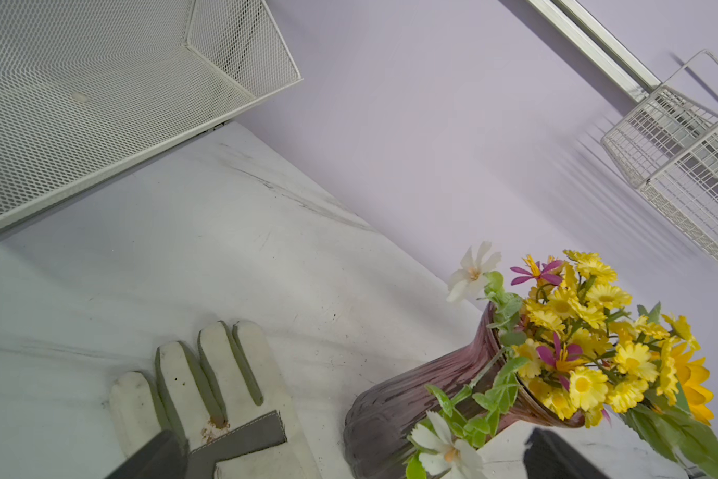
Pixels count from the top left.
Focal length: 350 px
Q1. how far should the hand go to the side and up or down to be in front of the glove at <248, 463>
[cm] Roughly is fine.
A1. left by 10, then down by 20

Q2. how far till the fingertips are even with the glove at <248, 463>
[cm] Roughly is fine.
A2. 13

